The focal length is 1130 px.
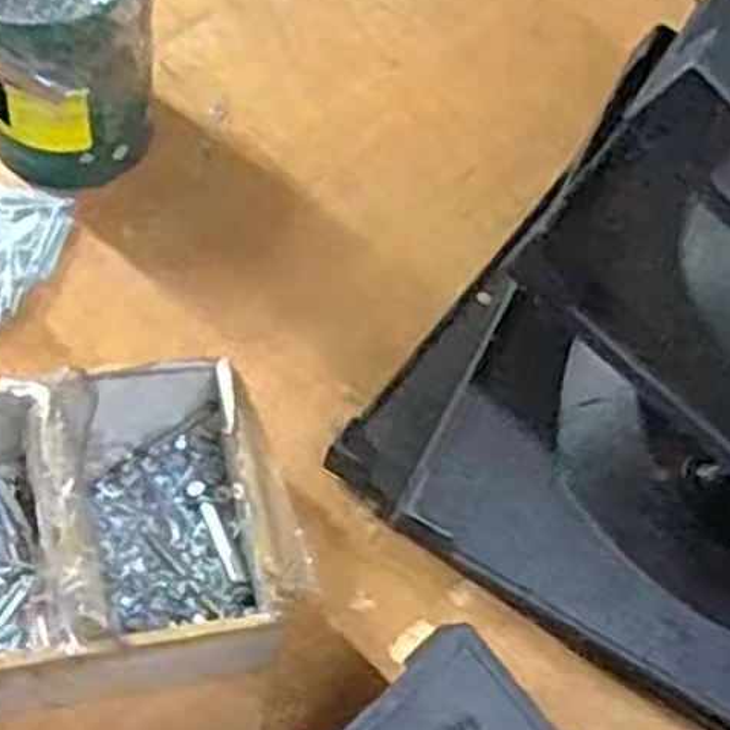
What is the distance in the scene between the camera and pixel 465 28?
81.0 cm

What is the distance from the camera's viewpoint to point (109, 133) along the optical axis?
0.689m

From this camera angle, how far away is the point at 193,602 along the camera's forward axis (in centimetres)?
57.2

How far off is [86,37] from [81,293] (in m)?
0.140

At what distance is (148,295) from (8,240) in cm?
8.8

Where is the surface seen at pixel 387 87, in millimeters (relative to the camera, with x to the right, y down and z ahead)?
(12, -177, 788)

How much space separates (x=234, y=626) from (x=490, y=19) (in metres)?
0.482

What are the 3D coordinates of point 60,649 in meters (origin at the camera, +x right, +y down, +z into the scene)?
(-0.135, 0.125, 0.481)

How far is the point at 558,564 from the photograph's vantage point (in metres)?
0.519

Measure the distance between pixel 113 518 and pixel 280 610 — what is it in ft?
0.436

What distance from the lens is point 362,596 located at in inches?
23.59

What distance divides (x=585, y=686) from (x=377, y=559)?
0.129m

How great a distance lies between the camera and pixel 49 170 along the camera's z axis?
707 millimetres

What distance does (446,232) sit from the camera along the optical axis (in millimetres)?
714

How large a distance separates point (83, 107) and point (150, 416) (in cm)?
18.0

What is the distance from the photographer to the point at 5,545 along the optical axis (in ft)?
1.886

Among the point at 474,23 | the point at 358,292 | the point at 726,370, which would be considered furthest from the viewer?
the point at 474,23

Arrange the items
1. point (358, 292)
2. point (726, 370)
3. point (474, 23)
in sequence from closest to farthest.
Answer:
point (726, 370) → point (358, 292) → point (474, 23)

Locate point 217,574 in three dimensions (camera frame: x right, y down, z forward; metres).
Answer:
(-0.076, 0.108, 0.575)

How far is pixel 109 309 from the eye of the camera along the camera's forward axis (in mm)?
678

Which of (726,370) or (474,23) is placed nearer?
(726,370)

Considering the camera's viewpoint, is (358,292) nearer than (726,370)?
No

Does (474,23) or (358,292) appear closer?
(358,292)
